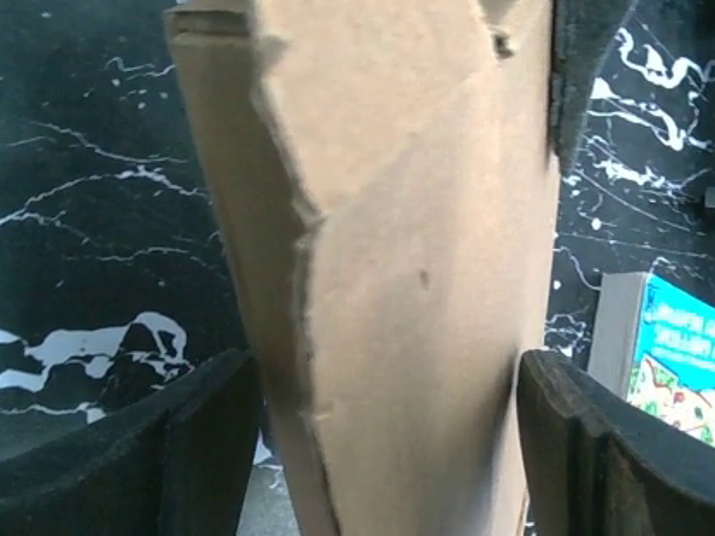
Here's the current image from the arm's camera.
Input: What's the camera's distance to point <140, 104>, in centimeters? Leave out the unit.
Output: 25.6
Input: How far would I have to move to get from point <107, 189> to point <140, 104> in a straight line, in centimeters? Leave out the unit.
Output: 3.4
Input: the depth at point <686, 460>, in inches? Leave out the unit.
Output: 3.0
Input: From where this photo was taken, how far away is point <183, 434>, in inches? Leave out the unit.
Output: 4.0
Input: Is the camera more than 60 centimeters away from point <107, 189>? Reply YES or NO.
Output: NO.
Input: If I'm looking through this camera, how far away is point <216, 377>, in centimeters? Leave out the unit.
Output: 12.5
